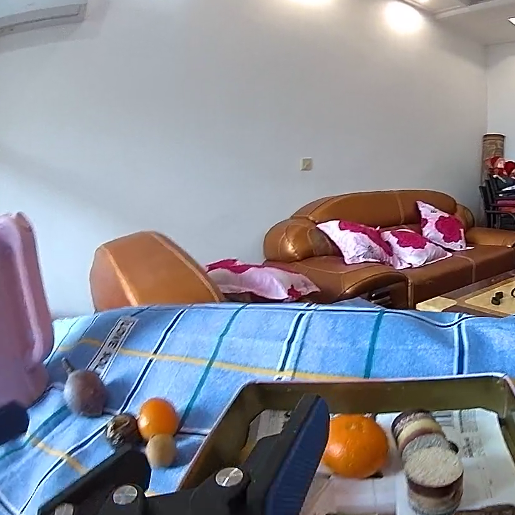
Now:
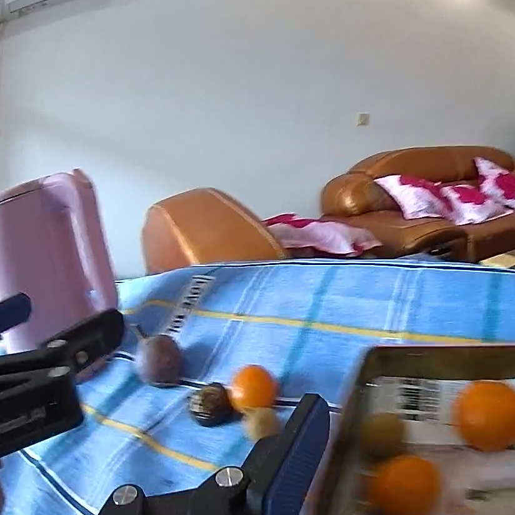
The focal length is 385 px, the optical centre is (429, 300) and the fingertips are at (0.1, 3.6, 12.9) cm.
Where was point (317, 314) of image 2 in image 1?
[220, 353]
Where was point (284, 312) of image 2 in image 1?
[192, 351]
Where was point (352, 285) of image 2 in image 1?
[251, 327]
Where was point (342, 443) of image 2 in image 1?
[215, 468]
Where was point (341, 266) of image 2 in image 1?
[246, 310]
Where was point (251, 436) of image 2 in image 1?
[151, 460]
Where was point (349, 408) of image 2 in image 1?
[224, 437]
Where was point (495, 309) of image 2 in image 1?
[376, 348]
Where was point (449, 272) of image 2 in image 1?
[338, 315]
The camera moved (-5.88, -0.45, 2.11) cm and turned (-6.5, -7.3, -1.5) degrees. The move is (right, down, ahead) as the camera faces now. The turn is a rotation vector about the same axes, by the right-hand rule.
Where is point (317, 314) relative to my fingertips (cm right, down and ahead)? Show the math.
Match in image 1: (220, 353)
Lens distortion: too large to triangulate
Depth by eye ≈ 33.4 cm
Right of the camera ≈ -10.0 cm
Down from the camera ≈ 1.3 cm
Offset = (right, down, depth) − fingertips = (-10.0, 1.3, 33.4) − (0.1, 3.6, 12.9) = (-10.1, -2.3, 20.5) cm
Between the fingers? no
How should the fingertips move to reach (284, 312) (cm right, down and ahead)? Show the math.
Match in image 1: (192, 351)
Lens distortion: too large to triangulate
Depth by eye ≈ 33.8 cm
Right of the camera ≈ -13.4 cm
Down from the camera ≈ 1.1 cm
Offset = (right, down, depth) − fingertips = (-13.4, 1.1, 33.8) − (0.1, 3.6, 12.9) = (-13.5, -2.5, 20.9) cm
Between the fingers? no
